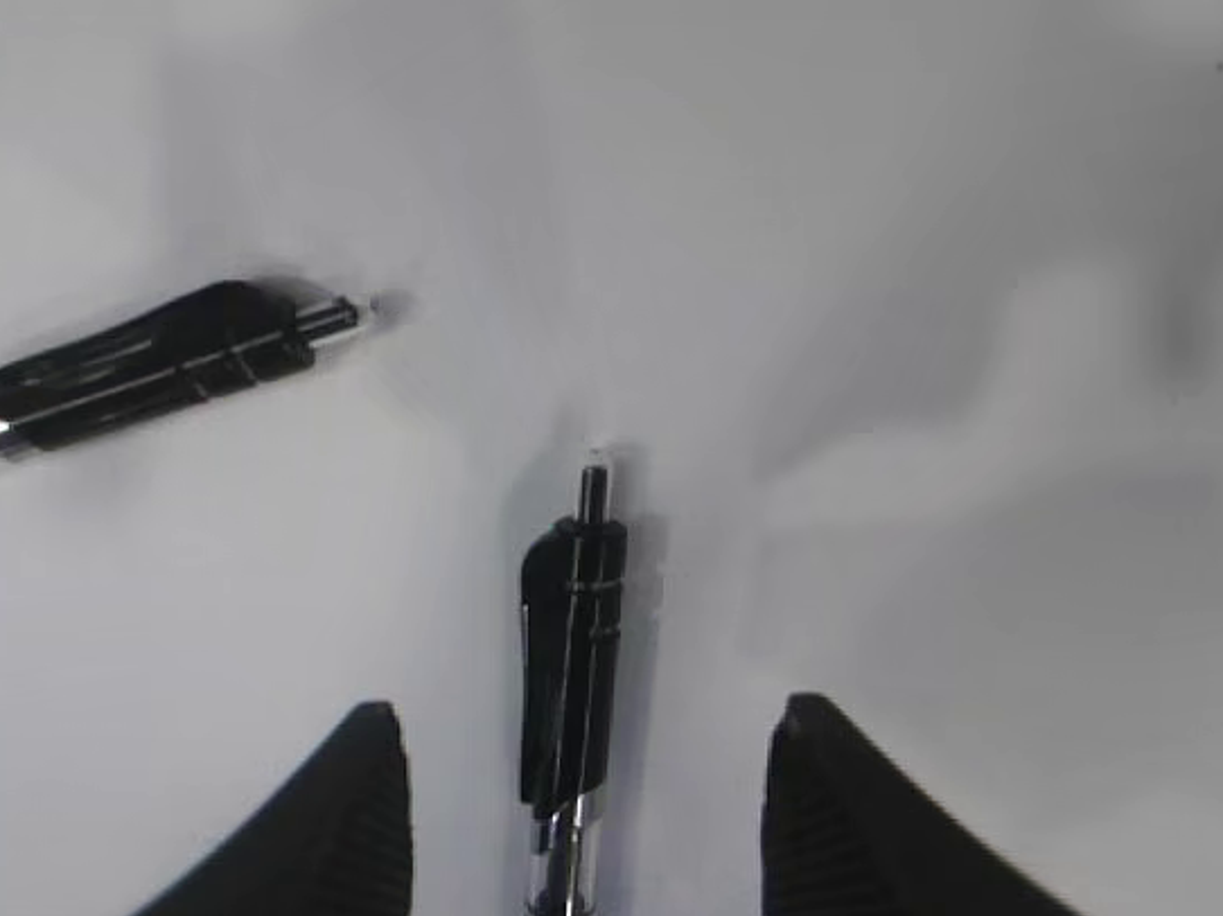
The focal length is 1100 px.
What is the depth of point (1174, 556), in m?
0.17
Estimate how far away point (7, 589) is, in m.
0.18
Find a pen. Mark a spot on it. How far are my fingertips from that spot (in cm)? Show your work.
Where the fingertips would meet: pixel (577, 731), depth ≈ 12.1 cm
Pen: pixel (572, 576), depth ≈ 16.5 cm
Ahead = object depth − fingertip depth = 16.5 − 12.1 = 4.4 cm
Right of the fingertips ≈ -0.1 cm
Down from the fingertips ≈ -1.4 cm
Straight-line distance = √(ahead² + right² + down²) = √(4.4² + (-0.1)² + (-1.4)²) = 4.6 cm
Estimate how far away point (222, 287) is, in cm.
16.0
